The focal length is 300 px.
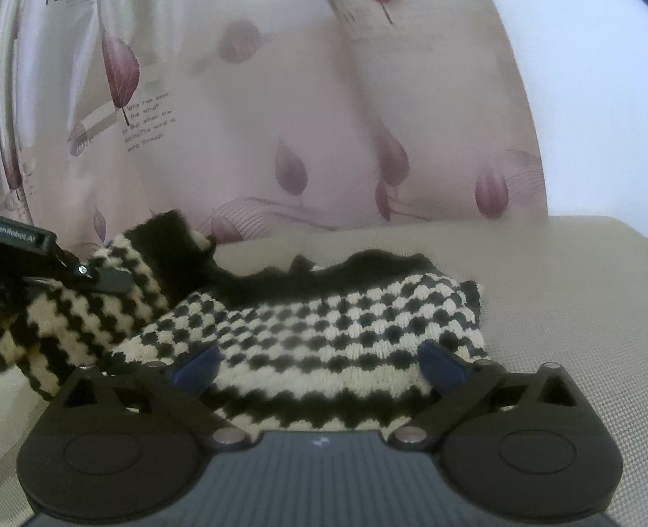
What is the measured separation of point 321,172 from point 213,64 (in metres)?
0.253

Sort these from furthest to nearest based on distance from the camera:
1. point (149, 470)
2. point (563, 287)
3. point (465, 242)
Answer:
point (465, 242) > point (563, 287) > point (149, 470)

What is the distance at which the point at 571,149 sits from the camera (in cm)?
33.8

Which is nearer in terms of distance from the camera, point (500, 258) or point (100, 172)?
point (500, 258)

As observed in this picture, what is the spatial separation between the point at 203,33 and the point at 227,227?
34.2cm

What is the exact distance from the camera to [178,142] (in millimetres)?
440

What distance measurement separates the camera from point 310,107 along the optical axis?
406mm

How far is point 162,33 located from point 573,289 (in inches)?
25.81

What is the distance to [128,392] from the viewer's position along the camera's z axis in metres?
0.067

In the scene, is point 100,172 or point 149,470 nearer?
point 149,470

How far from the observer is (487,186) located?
0.394m

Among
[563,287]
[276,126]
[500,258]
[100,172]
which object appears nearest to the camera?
[563,287]

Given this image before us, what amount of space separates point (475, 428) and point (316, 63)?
0.453 metres

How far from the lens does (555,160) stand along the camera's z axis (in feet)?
1.164

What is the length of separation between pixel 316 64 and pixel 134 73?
0.302 meters

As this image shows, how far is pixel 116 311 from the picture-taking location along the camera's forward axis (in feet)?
0.697

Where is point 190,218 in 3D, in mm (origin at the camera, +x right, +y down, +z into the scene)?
(-237, -80, 510)

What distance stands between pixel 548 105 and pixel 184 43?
0.572m

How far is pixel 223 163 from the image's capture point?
465 millimetres

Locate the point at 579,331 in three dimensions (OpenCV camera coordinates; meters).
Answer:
(0.201, 0.053, 0.177)

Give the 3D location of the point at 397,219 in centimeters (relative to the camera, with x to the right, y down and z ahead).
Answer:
(11.0, -6.5, 44.7)

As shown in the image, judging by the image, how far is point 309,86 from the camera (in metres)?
0.391

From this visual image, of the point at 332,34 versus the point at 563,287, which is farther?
the point at 332,34
